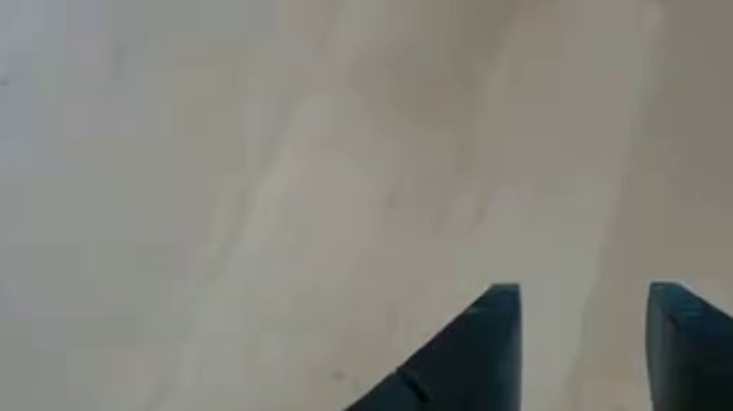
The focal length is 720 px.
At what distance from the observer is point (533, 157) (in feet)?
0.66

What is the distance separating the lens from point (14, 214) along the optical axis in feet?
0.64

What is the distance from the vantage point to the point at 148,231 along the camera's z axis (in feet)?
0.64

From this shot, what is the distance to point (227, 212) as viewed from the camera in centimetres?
19.7

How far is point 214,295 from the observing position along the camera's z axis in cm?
19.0

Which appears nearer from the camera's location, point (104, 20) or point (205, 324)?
point (205, 324)

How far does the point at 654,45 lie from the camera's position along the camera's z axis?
0.702ft

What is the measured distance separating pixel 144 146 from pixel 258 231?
3.9cm

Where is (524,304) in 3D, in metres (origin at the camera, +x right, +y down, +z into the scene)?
(0.043, 0.027, 0.189)

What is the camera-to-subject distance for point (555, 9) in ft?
0.71

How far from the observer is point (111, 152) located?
0.20m

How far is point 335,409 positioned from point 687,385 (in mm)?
115

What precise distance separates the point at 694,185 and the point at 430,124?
0.08 metres

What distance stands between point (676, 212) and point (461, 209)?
6.4 centimetres

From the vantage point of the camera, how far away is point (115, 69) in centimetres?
20.8

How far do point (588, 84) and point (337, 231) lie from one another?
0.09m

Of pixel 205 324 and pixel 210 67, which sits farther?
pixel 210 67

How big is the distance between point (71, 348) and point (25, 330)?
0.01 meters

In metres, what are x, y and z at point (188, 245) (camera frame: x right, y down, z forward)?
(-0.044, 0.010, 0.194)

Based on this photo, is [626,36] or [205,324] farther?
[626,36]

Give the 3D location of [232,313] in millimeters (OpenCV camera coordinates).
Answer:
(-33, 27, 189)
